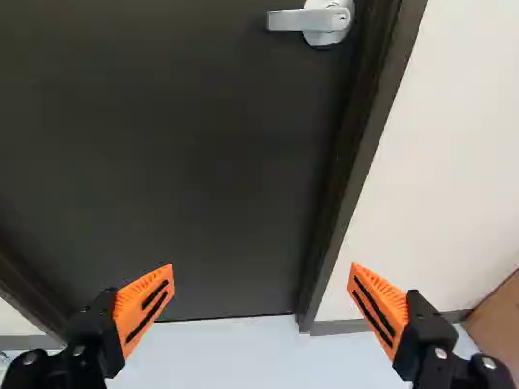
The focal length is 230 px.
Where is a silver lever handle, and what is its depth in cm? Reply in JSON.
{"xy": [336, 18], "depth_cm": 32.9}
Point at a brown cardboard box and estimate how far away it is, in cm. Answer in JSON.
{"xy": [511, 329], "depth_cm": 76.1}
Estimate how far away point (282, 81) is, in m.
0.442
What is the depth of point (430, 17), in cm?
33.3
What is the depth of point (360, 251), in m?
0.685
